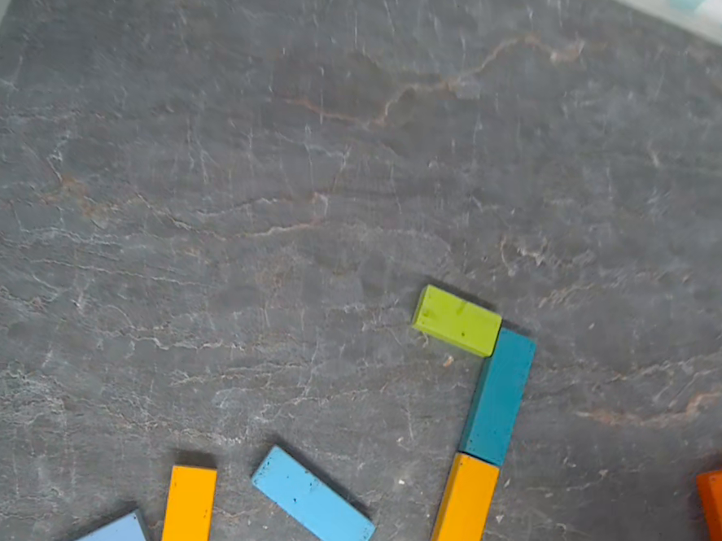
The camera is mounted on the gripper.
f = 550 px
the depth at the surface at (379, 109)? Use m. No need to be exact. The depth is 0.45 m.
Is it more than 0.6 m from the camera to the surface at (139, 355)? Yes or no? no
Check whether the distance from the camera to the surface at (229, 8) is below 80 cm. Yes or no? yes
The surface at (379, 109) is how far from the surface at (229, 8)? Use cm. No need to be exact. That's roughly 14 cm.
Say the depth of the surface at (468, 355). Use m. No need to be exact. 0.41 m, roughly.
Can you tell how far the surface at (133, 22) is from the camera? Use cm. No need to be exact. I'd say 42 cm.
